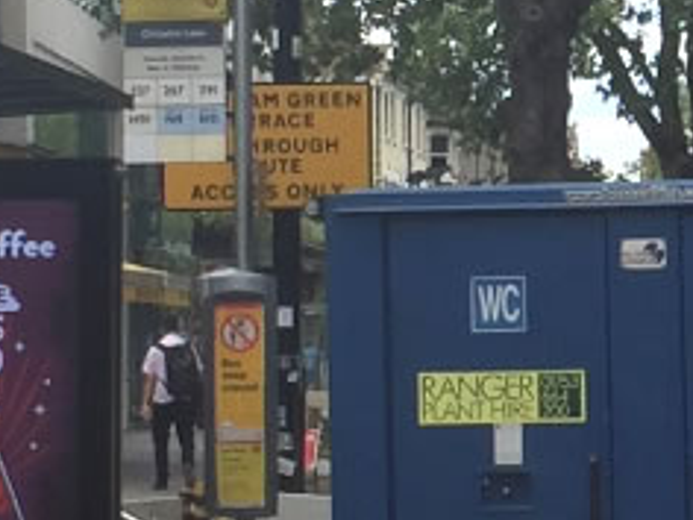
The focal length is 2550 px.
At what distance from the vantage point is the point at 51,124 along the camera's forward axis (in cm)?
4487

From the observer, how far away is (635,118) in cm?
4584

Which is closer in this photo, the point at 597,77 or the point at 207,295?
the point at 207,295

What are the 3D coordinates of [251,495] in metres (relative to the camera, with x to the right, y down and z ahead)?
(-0.38, 0.94, 10.22)

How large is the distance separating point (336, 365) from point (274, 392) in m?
1.21

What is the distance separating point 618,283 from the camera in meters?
8.91

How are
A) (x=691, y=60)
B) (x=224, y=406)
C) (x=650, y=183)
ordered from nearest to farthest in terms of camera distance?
(x=650, y=183) < (x=224, y=406) < (x=691, y=60)

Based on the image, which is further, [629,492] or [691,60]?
[691,60]

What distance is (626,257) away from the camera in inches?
351

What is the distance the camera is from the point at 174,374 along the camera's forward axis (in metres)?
27.9

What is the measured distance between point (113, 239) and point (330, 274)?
1018 millimetres

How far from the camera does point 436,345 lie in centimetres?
907

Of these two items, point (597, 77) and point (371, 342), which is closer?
point (371, 342)

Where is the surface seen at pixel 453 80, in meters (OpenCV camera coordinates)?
(1.77, -2.96, 42.20)

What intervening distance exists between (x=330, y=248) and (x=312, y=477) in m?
16.2

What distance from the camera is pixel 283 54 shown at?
16.9 metres

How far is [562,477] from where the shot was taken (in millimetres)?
8960

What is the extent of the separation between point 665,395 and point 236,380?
7.17 ft

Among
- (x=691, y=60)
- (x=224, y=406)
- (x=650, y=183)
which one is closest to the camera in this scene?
(x=650, y=183)

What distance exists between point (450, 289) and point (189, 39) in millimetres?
4017

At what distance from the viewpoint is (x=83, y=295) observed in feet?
31.6

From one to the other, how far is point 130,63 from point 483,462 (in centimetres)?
445

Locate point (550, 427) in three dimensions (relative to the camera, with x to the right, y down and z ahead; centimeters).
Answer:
(72, 59, 898)
